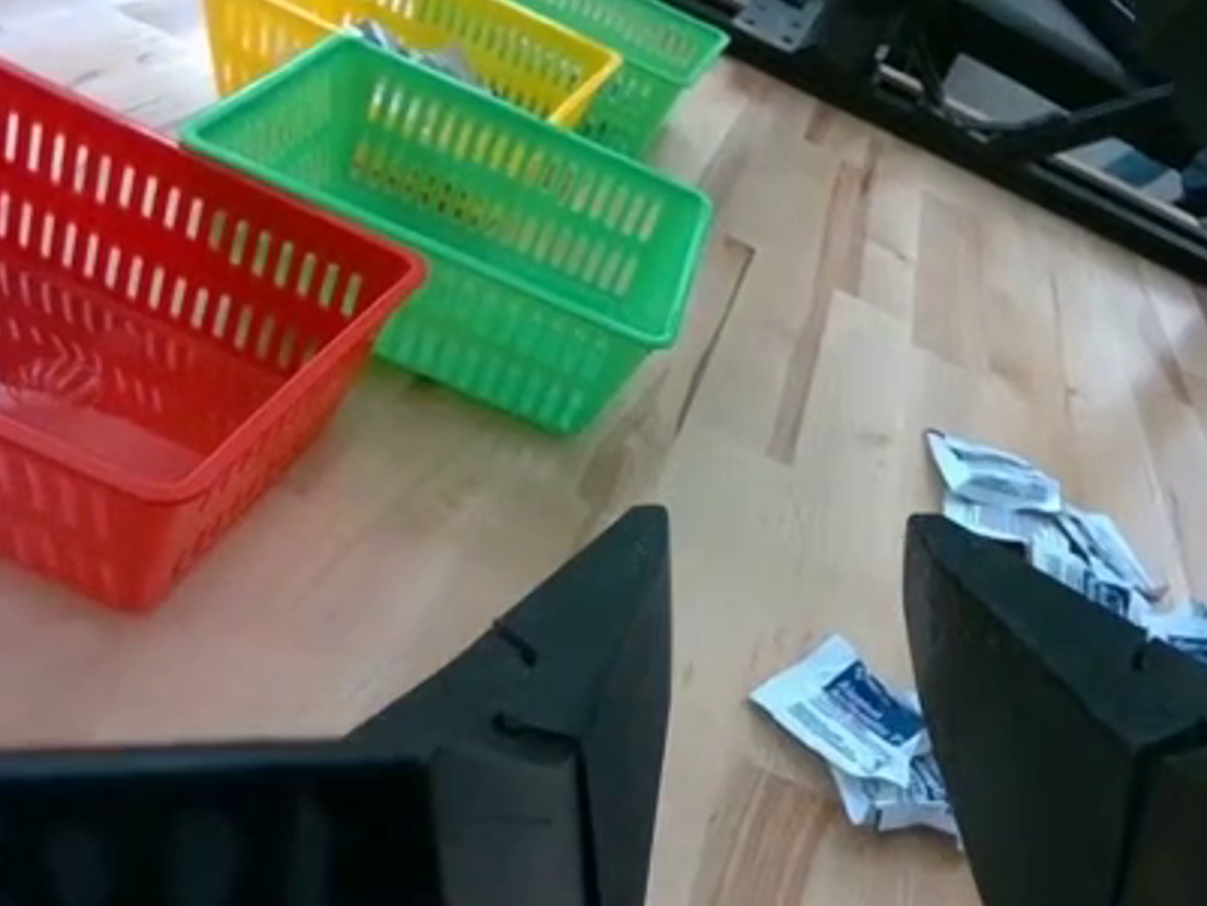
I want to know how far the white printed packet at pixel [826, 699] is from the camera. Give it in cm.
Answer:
About 28.6 centimetres
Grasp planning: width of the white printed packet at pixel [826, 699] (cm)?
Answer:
About 4.5 centimetres
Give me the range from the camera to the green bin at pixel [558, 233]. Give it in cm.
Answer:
About 39.6 centimetres
